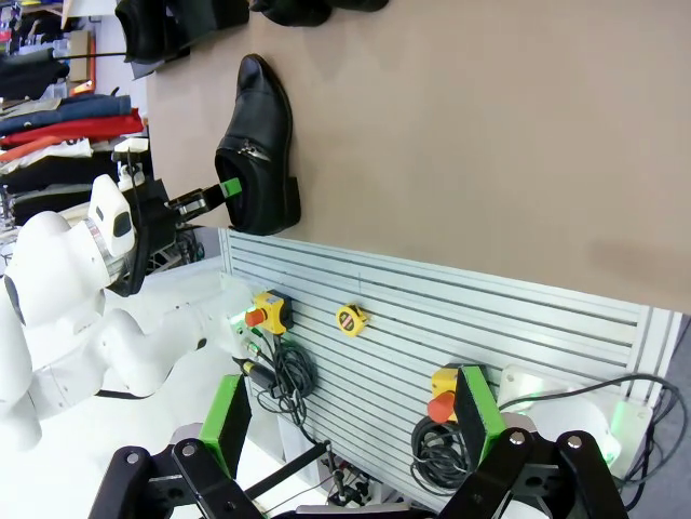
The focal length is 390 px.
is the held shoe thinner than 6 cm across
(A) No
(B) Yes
A
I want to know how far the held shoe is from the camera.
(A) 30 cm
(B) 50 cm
B
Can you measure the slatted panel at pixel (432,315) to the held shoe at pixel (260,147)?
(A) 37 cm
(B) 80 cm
A
